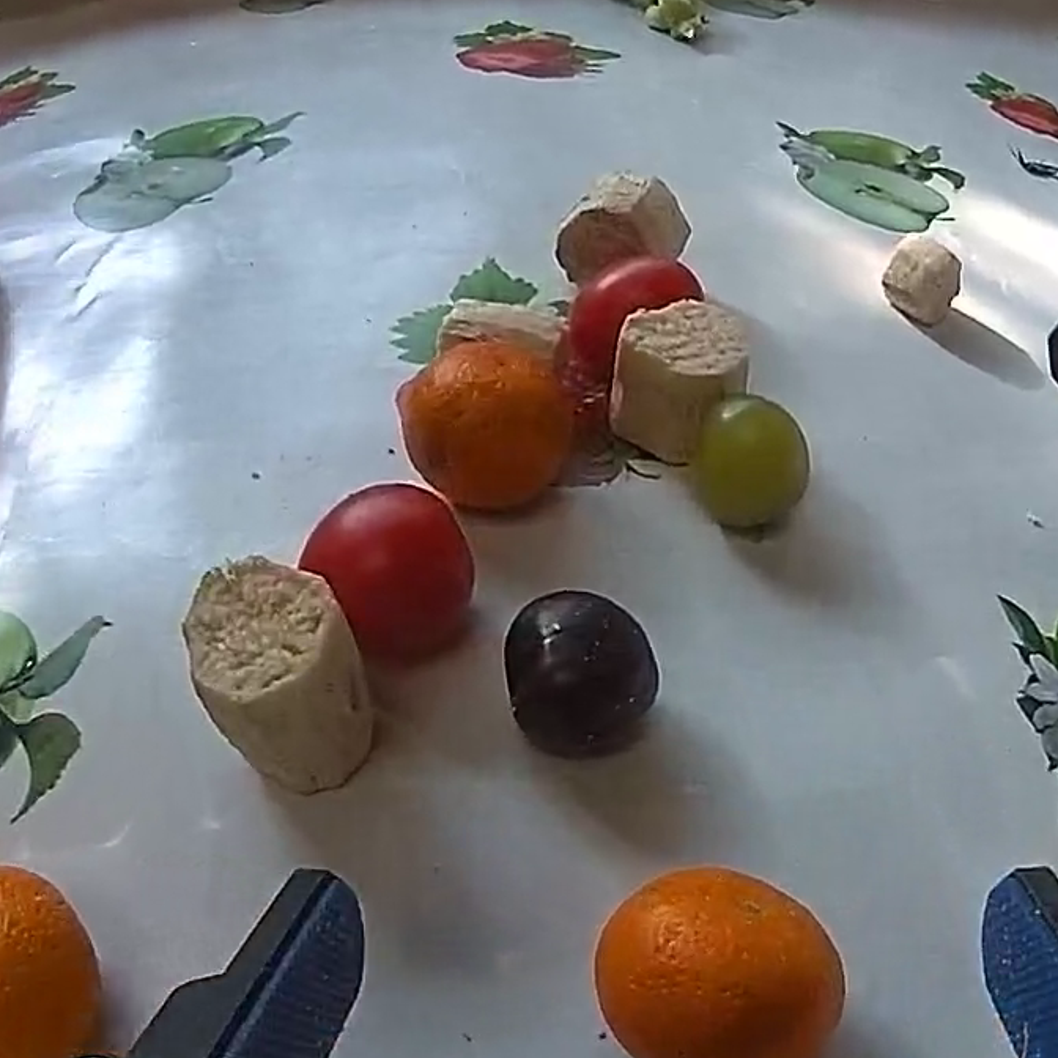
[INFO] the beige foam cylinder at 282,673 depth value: 13.8 centimetres
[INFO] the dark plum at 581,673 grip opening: 2.6 centimetres
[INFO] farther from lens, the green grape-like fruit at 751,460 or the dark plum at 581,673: The green grape-like fruit
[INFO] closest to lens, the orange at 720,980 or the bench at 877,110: The orange
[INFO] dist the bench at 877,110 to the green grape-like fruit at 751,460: 29.4 centimetres
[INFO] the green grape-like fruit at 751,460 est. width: 2.6 centimetres
